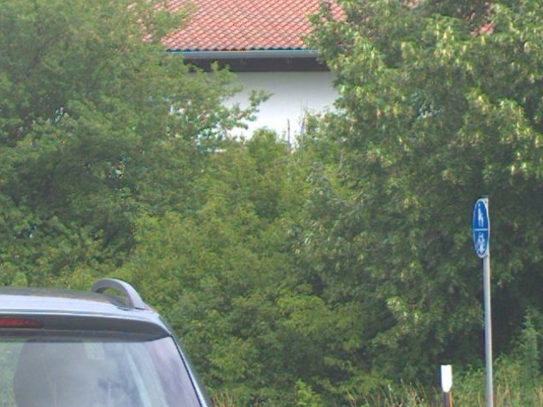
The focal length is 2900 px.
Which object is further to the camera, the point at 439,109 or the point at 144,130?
the point at 144,130

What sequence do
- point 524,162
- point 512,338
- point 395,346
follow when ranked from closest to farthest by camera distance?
point 524,162 < point 395,346 < point 512,338

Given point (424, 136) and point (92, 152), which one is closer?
point (424, 136)

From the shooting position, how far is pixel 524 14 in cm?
3456

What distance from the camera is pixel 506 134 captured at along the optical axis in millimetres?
34524

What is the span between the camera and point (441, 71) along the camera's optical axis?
3497 centimetres

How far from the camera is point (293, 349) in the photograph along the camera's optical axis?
37874 mm

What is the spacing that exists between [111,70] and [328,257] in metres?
4.91

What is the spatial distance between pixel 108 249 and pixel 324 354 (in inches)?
201

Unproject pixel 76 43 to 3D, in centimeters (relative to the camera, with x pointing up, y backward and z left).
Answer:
(229, -4199, 282)

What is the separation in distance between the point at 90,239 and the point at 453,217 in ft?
24.5

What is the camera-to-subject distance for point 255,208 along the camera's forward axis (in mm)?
41641

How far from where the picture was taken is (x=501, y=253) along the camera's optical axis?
2964 centimetres

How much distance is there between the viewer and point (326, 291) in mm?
38400

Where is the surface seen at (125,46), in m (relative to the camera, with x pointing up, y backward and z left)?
(2.20, -41.28, 2.07)

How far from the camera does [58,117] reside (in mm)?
42855

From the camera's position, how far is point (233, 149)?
146 ft

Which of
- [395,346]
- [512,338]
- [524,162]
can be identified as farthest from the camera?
[512,338]

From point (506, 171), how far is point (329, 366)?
4.52 meters

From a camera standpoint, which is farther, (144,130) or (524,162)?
(144,130)

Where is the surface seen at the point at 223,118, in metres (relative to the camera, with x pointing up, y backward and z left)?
(1.27, -43.89, 0.73)

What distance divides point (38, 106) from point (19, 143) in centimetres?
96

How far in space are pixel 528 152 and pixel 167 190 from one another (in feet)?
28.6
